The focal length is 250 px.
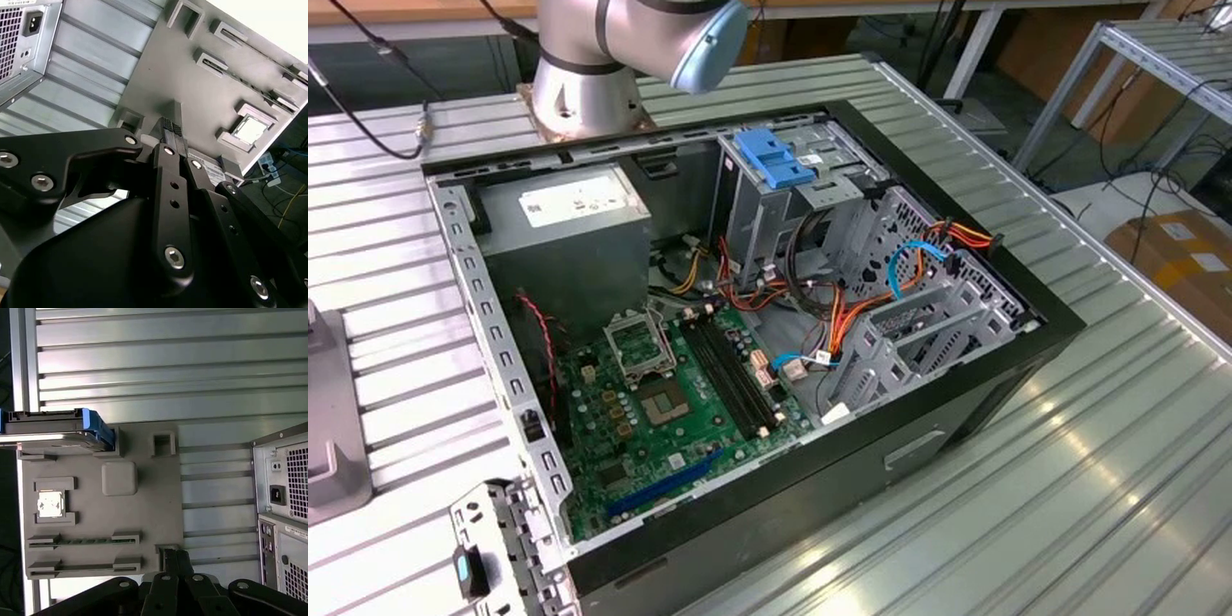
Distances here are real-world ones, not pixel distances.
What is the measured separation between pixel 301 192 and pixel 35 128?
147.3cm

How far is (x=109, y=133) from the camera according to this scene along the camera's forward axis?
11.3 cm

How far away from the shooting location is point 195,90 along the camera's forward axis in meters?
0.33

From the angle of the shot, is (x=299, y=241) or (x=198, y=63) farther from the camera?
(x=299, y=241)

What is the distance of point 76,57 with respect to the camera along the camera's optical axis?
32.2 centimetres

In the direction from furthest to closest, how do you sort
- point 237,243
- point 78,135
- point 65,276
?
point 78,135 > point 237,243 > point 65,276

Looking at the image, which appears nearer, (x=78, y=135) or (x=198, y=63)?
(x=78, y=135)

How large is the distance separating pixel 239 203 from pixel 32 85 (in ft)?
0.94

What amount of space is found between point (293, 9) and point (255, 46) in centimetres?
5.5

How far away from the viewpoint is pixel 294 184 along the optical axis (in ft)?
4.59

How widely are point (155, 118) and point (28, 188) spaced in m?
0.30

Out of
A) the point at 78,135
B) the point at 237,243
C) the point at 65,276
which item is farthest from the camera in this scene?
the point at 78,135

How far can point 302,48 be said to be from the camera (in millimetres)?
302

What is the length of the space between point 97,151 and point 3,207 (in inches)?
1.49

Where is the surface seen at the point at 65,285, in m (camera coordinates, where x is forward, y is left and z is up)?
(0.053, 0.019, -0.028)

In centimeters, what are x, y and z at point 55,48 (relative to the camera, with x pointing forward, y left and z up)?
(31.7, 12.4, 13.3)

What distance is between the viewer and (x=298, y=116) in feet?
3.91

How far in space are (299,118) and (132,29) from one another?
1147 mm

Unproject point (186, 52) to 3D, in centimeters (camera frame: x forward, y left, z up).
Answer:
(30.7, -4.0, 12.3)

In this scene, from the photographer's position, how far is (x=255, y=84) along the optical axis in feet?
1.06

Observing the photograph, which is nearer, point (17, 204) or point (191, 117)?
point (17, 204)

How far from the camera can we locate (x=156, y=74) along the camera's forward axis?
32.4cm

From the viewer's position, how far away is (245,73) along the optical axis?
31.6 centimetres
